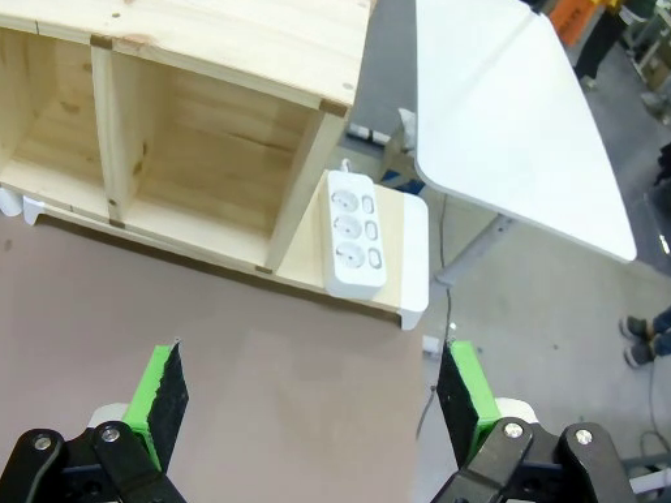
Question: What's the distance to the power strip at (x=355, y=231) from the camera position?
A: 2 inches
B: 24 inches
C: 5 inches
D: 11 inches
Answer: B: 24 inches

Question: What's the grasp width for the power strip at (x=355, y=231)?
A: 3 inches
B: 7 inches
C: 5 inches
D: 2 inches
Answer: A: 3 inches

